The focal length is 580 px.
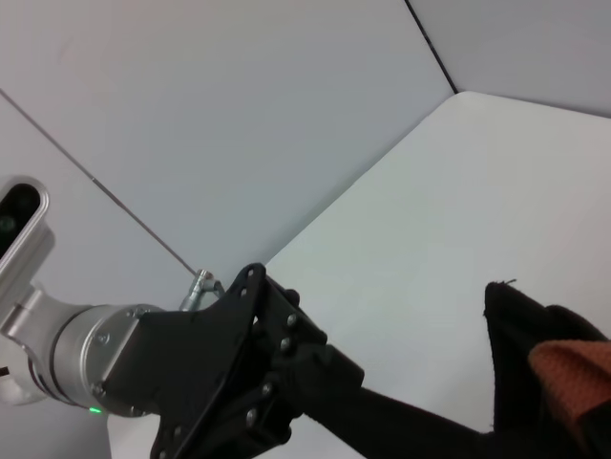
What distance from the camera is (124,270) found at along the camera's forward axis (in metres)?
0.675

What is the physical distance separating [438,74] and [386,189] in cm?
17.7

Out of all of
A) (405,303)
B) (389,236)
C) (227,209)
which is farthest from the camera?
(227,209)

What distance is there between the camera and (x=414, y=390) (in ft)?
1.497

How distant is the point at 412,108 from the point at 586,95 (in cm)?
22.7

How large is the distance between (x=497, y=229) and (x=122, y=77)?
0.400 metres

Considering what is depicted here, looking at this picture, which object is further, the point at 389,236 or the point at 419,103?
the point at 419,103

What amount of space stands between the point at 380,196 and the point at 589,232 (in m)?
0.257

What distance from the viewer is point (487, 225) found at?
0.538 metres

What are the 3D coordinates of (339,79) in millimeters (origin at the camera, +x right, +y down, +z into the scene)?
(32, -179, 687)

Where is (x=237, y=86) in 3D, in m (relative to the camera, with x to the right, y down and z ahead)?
(-0.083, -0.160, 0.644)

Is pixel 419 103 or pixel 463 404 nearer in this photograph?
pixel 463 404

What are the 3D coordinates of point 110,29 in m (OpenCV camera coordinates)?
(-0.199, -0.199, 0.575)

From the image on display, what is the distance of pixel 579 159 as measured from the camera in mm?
529

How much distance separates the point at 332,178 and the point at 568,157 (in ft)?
0.945

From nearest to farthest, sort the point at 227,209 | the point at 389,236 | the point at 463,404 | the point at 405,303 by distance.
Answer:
the point at 463,404
the point at 405,303
the point at 389,236
the point at 227,209

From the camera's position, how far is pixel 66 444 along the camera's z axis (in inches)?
28.34

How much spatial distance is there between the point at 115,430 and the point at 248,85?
41.6 cm

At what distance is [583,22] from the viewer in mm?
493

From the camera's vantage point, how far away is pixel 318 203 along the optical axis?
0.741 metres

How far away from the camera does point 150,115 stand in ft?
2.036

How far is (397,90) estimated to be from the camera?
0.722 metres
